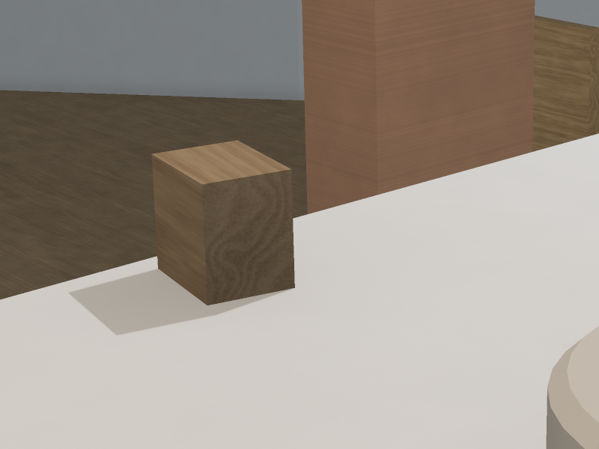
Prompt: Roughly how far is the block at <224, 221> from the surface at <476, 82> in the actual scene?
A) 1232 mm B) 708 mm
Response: A

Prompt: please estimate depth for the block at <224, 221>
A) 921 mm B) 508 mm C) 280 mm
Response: B

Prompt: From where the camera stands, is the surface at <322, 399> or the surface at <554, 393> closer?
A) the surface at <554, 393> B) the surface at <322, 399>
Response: A

